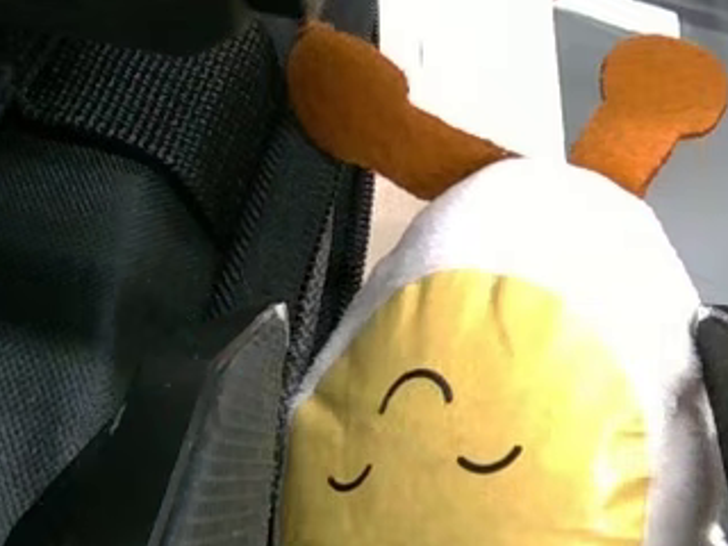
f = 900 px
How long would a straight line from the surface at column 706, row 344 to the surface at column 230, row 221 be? They're about 6.6 centimetres apart.
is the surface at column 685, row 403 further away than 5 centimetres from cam Yes.
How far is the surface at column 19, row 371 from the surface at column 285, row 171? I get 4.8 centimetres.
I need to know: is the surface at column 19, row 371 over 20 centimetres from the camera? No.
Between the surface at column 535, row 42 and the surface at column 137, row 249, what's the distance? That's roughly 19.3 centimetres.
